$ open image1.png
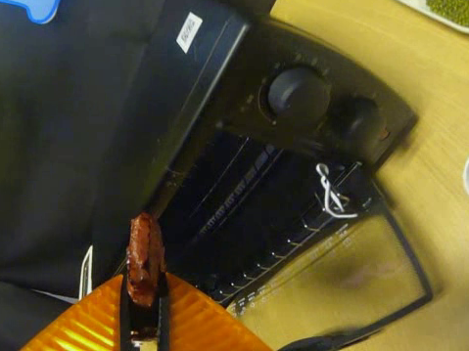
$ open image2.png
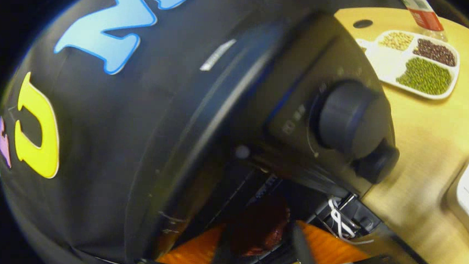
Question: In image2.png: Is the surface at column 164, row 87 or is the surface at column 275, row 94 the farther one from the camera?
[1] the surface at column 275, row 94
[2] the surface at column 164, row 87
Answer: 2

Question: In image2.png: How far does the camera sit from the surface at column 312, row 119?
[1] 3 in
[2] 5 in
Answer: 1

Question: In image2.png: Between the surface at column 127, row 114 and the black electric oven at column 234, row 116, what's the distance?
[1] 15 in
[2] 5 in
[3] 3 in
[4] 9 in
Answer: 1

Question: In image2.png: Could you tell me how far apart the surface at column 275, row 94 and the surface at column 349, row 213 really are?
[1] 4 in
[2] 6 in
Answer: 2

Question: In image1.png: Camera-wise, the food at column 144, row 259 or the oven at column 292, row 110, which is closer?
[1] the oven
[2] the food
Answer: 2

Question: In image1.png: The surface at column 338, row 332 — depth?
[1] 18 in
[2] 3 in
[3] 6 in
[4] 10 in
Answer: 4

